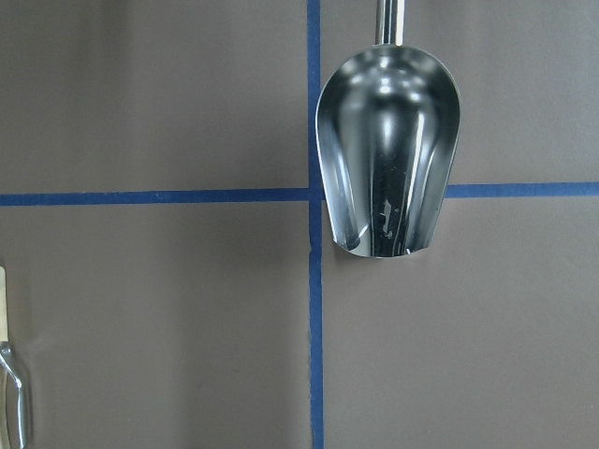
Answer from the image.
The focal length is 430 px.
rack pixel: Rack not found
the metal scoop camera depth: 30.0cm
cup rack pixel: Can't see any cup rack
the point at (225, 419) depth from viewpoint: 34.5cm
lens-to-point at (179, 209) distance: 34.9cm
